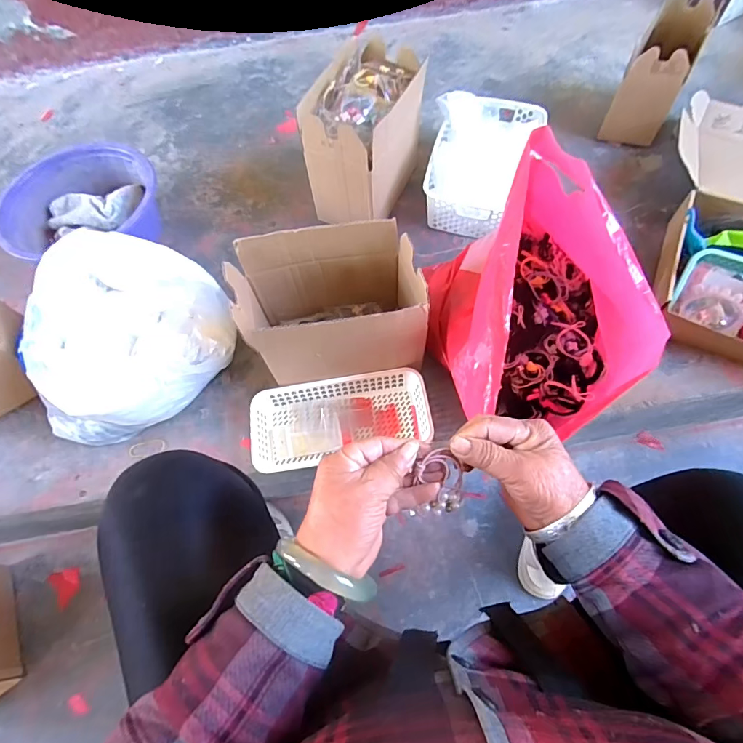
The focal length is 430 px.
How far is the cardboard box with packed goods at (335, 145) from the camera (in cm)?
81.6
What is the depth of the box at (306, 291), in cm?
62.5
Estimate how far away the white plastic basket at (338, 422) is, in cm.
67.0
